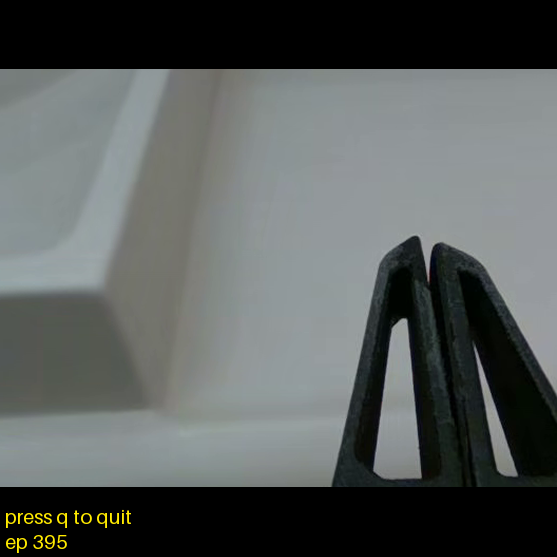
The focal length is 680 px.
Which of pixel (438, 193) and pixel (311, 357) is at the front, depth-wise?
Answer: pixel (311, 357)
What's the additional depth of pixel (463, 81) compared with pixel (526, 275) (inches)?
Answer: about 4.7 inches
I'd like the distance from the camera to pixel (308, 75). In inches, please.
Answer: about 15.8 inches
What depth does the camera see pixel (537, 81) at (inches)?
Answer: about 14.8 inches
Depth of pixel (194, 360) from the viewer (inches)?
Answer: about 9.8 inches
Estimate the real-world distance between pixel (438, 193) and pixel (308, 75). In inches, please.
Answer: about 5.3 inches
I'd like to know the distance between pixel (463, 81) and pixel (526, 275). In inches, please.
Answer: about 6.5 inches
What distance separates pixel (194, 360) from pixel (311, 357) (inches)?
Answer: about 1.6 inches
